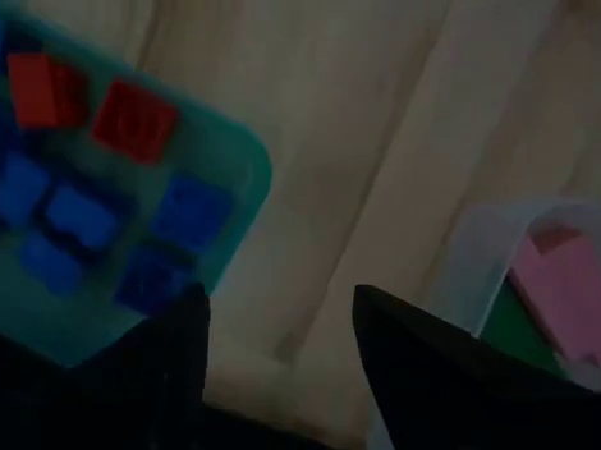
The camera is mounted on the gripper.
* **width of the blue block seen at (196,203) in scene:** 3.2cm
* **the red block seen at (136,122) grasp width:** 3.5cm
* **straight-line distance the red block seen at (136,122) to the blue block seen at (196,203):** 4.9cm
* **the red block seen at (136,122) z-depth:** 20.2cm
